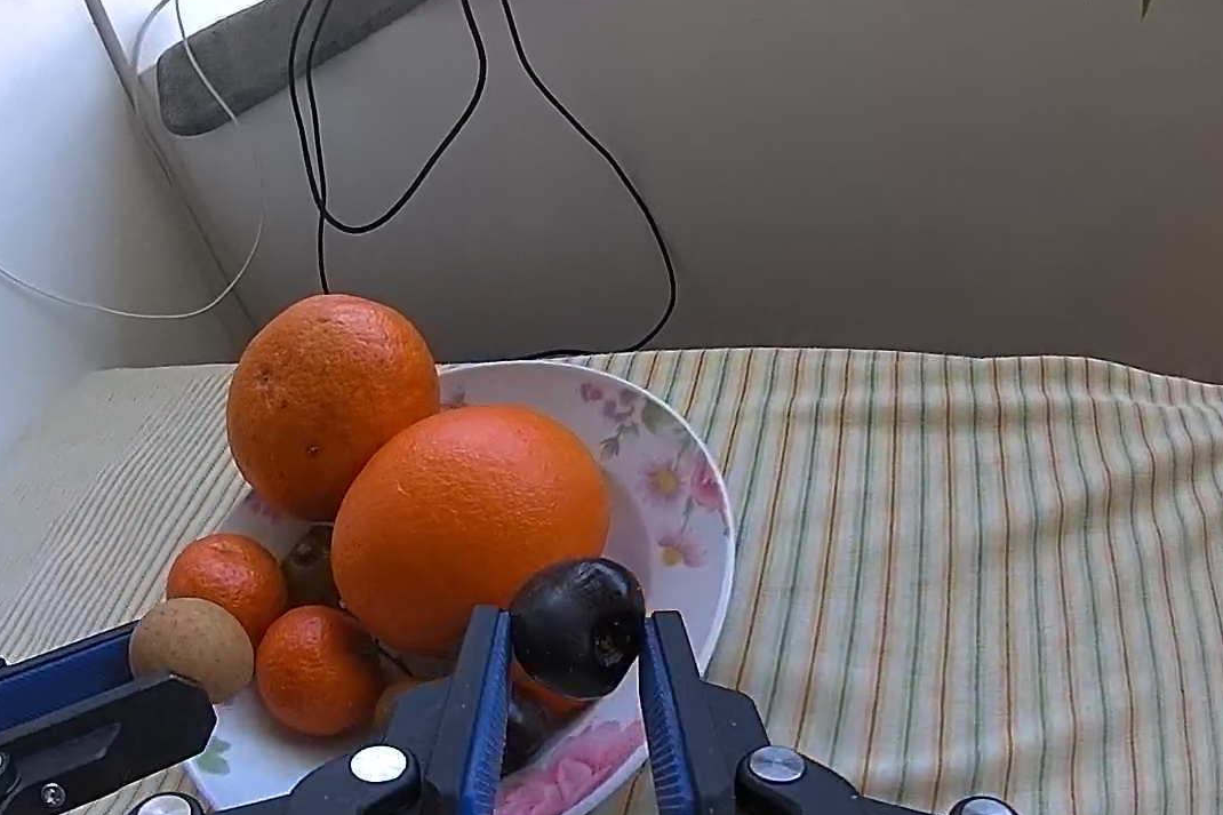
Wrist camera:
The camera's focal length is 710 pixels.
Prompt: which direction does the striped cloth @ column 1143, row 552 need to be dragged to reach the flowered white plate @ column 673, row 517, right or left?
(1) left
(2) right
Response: (1)

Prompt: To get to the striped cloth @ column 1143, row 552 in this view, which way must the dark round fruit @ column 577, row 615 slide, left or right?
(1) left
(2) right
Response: (2)

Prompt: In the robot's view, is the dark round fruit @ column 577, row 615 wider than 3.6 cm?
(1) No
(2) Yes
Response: (1)

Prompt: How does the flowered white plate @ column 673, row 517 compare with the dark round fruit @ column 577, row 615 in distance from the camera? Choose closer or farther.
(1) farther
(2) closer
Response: (1)

